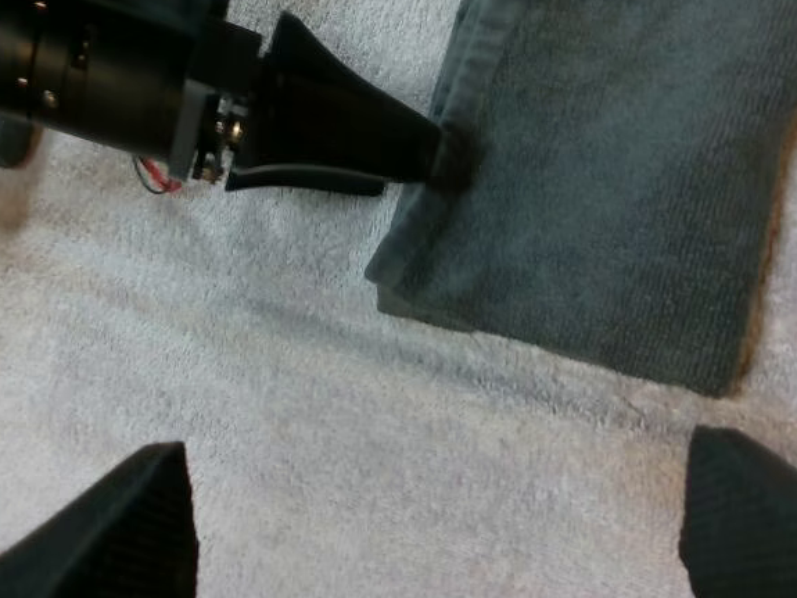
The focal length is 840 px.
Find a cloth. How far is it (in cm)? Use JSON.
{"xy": [625, 89], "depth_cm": 32.7}
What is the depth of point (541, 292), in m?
0.322
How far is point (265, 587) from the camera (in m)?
0.368
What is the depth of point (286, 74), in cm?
27.7
